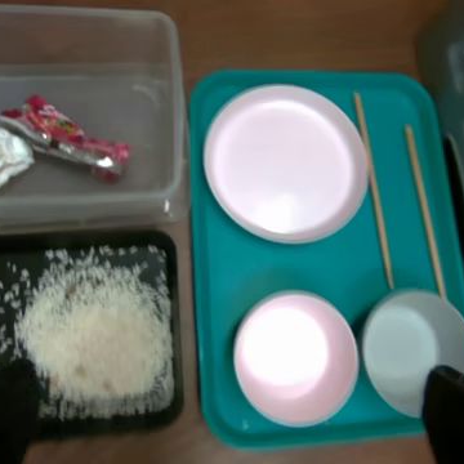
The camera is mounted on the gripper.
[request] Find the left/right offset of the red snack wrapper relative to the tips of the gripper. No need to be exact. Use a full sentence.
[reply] Measured sideways from the fingers, the position of the red snack wrapper is 21 cm to the left.
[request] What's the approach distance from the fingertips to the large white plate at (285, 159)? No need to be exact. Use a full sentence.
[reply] Along the gripper's pointing direction, the large white plate lies ahead of the fingertips by 40 cm.
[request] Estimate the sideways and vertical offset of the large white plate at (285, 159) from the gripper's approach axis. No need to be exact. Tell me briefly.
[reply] Go 6 cm to the right and 6 cm down.
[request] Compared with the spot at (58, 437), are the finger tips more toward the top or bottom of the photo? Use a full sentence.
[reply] The finger tips are nearer the top of the photo than the spot at (58, 437).
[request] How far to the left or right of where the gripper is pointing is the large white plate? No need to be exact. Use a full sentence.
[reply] The side-to-side move that centers the gripper on the large white plate is 6 cm to the right.
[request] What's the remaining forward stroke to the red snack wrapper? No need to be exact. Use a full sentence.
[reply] Depth-wise, along the approach, the red snack wrapper lies in front of the fingers by 37 cm.
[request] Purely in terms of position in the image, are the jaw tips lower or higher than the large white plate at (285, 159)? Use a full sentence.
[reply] In the image, the jaw tips appear lower than the large white plate at (285, 159).
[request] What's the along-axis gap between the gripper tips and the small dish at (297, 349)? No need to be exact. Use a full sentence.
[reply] The fingertips would draw even with the small dish at (297, 349) after a forward move of 26 cm.
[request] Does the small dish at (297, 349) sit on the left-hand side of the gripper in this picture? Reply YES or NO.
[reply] NO
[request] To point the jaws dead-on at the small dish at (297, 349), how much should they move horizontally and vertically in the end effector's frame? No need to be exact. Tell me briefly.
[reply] Shift 7 cm to the right and 23 cm down.
